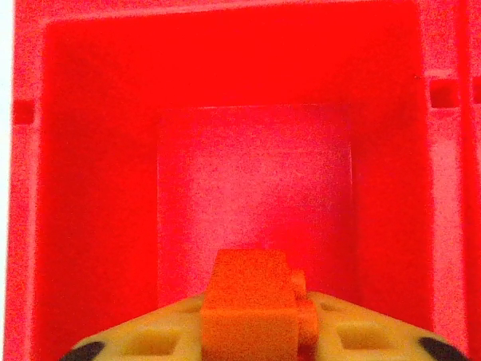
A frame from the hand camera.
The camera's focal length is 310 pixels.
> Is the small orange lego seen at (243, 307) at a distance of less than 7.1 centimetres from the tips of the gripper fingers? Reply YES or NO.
YES
